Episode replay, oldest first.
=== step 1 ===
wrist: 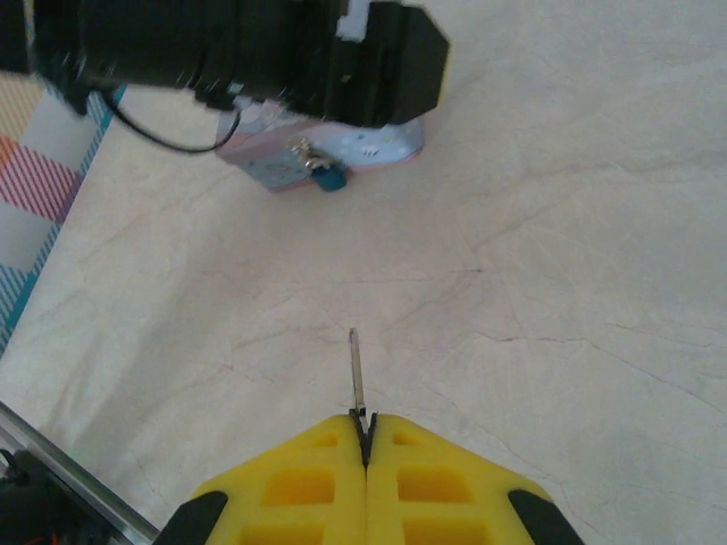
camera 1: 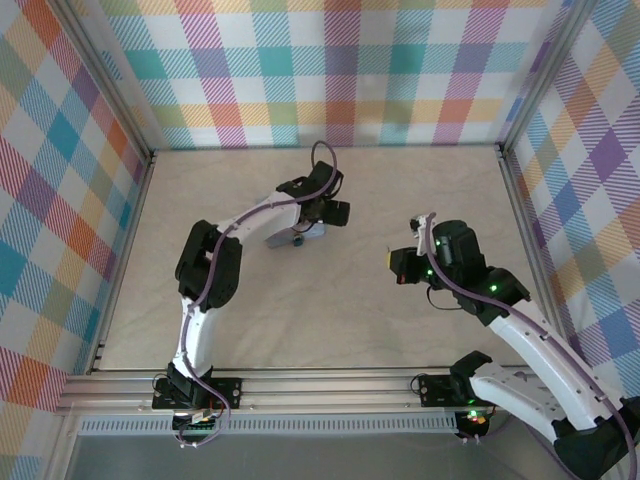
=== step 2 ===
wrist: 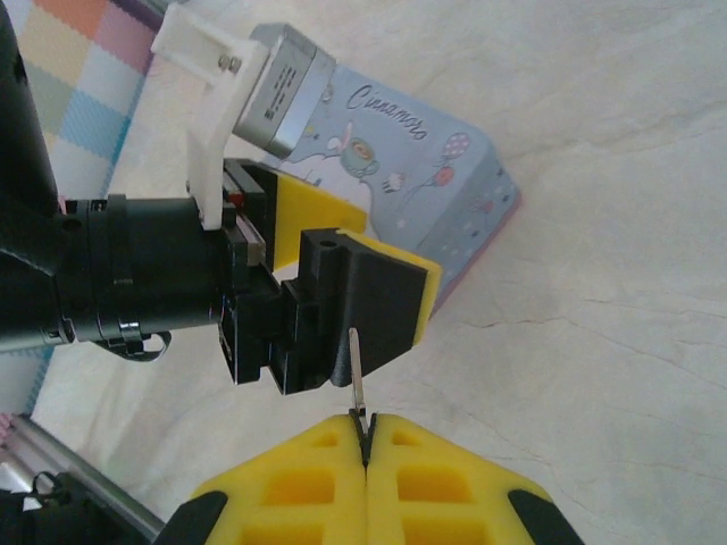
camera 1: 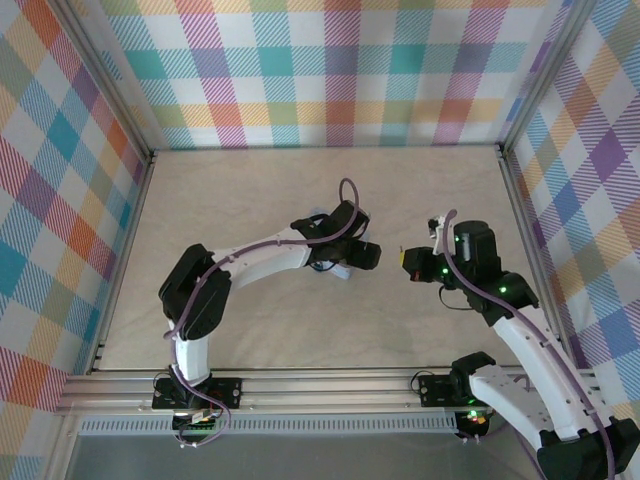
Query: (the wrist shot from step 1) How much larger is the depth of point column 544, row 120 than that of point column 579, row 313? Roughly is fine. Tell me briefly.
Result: 54 mm, approximately.
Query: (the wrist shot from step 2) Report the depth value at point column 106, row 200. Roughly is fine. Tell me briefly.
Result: Depth: 173 mm.
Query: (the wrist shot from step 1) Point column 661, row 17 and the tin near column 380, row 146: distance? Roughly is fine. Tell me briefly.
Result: Close to 219 mm.
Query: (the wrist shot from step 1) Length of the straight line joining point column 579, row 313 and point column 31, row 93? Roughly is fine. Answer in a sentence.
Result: I'd say 779 mm.
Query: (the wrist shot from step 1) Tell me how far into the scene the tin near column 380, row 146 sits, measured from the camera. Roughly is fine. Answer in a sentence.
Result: Its depth is about 363 mm.
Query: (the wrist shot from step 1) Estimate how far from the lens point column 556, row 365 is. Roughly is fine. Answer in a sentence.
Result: The camera is 278 mm from point column 556, row 365.
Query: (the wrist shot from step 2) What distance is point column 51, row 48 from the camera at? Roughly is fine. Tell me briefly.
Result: Roughly 697 mm.
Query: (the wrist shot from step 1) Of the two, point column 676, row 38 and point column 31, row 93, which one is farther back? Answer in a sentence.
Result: Point column 31, row 93 is the more distant one.
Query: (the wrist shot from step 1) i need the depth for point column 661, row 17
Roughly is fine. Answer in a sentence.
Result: It's 317 mm away.
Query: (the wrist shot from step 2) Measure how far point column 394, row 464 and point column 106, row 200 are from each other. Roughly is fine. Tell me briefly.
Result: ~157 mm
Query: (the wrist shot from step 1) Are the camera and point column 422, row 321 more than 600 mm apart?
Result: No
